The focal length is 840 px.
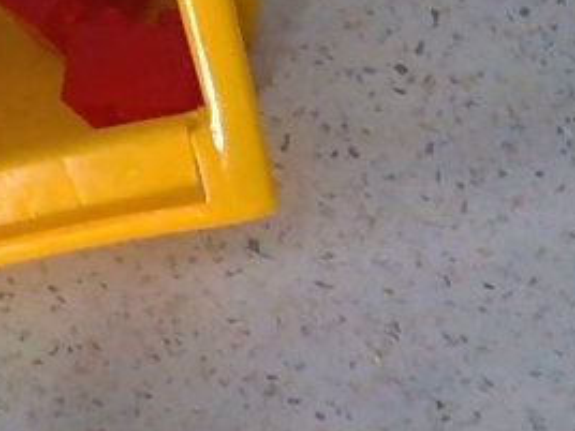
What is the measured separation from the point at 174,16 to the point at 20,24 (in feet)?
0.151

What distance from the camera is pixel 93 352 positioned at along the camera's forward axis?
221 mm

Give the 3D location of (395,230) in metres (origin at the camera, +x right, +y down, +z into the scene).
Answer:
(0.027, 0.004, 0.218)

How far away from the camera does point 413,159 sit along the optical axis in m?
0.221

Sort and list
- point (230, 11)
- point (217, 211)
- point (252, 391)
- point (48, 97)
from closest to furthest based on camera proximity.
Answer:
point (230, 11) < point (217, 211) < point (252, 391) < point (48, 97)

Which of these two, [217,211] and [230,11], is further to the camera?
[217,211]

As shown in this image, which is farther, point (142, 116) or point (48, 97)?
point (48, 97)

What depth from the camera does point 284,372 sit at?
0.214m

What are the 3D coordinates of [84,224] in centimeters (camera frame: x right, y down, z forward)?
(-4.7, 0.2, 19.3)

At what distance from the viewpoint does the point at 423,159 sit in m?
0.221

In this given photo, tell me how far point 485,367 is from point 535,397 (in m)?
0.014

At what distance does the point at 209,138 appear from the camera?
181mm

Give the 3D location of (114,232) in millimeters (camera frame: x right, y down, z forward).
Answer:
(-40, 4, 195)

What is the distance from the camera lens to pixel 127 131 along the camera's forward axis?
185mm

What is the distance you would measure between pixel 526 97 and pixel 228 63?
0.087m

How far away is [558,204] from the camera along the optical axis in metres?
0.214

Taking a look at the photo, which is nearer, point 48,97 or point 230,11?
point 230,11

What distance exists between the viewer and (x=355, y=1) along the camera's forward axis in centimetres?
23.3

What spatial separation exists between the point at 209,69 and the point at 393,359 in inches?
3.43

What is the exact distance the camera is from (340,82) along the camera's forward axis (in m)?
0.228

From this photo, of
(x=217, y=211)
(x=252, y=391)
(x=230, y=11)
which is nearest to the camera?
(x=230, y=11)

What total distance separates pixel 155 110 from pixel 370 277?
0.222 feet

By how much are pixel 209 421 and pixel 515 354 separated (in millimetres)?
79
